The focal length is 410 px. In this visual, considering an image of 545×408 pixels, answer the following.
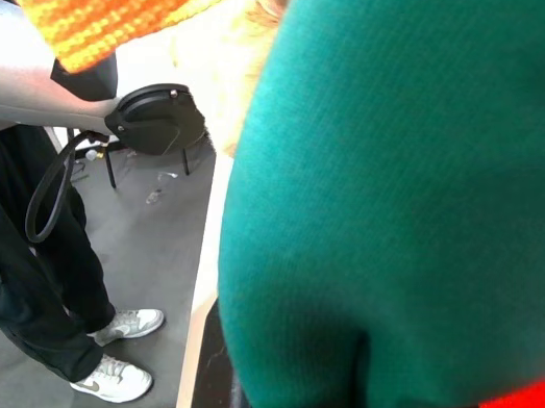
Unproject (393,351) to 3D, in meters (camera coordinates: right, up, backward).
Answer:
(0.017, -0.021, -0.058)

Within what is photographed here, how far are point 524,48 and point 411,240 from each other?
0.03m

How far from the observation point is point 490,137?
0.05m

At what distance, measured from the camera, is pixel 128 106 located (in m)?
0.24

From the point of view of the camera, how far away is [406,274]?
54 mm

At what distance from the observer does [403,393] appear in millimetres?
60

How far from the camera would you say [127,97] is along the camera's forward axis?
23.8 cm

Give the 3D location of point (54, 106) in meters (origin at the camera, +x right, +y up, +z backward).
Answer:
(-0.121, 0.054, -0.225)

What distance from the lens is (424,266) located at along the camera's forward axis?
0.05 meters

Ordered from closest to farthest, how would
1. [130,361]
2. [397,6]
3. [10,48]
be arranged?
1. [397,6]
2. [10,48]
3. [130,361]

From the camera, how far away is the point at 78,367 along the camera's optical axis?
3.317 ft

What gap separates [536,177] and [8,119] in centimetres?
25.1

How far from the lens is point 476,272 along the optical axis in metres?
0.06

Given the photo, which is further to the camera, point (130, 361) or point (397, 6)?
point (130, 361)

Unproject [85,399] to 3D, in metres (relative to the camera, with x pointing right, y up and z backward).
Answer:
(-0.479, -0.502, -1.056)

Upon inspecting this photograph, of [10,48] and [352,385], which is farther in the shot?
[10,48]

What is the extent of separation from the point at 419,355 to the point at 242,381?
2.5 cm

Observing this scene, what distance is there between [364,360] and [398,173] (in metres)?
0.03

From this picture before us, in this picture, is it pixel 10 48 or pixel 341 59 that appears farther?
pixel 10 48

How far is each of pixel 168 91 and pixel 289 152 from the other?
20.9 centimetres

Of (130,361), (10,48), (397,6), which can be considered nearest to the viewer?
(397,6)

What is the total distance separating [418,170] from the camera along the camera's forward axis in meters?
0.05
